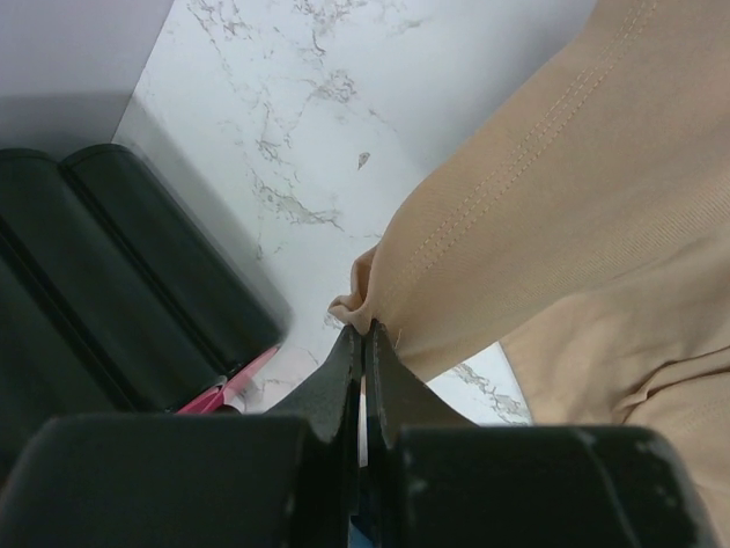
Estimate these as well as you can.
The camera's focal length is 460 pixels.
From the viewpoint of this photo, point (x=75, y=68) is 29.6 centimetres away.
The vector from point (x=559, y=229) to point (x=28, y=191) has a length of 29.0 centimetres.
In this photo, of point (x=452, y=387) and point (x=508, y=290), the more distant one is point (x=452, y=387).
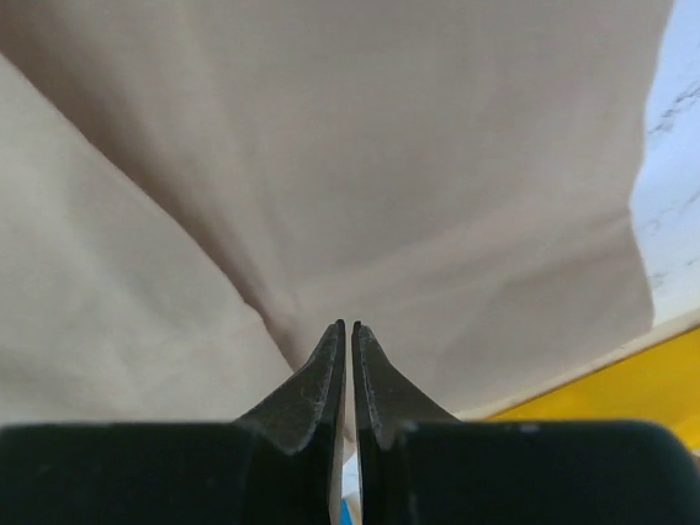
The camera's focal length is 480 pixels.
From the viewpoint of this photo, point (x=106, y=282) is 15.3 centimetres away.
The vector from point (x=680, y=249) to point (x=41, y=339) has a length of 28.5 centimetres.
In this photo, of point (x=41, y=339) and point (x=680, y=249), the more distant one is point (x=680, y=249).
